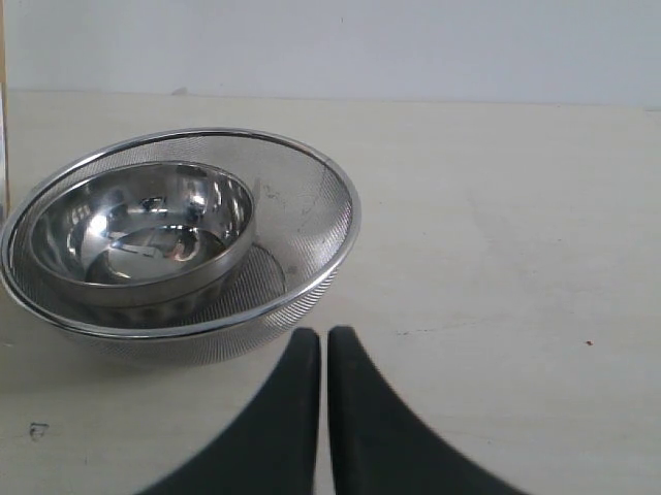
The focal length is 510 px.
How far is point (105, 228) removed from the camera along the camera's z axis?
1.095 ft

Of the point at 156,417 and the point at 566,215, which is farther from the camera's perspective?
the point at 566,215

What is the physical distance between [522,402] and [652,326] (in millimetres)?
119

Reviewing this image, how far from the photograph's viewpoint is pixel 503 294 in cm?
36.1

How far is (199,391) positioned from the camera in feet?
0.970

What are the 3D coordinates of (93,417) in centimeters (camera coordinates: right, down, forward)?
(-13.0, 10.4, 28.2)

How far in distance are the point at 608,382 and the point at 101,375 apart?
0.300 meters

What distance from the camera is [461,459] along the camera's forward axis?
68 mm

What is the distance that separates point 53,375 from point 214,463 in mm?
286

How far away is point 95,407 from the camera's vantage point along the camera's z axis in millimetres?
287

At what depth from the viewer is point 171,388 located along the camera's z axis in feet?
0.975

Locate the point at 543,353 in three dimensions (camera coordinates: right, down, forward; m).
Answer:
(0.134, 0.079, 0.321)

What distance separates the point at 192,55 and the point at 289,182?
1.076 feet

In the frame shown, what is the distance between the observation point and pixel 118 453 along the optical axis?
0.872 feet

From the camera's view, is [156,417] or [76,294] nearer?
[76,294]

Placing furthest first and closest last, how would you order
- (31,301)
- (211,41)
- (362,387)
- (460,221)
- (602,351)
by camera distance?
(211,41) > (460,221) > (602,351) > (31,301) > (362,387)

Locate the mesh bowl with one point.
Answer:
(333, 232)

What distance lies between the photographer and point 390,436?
0.073m
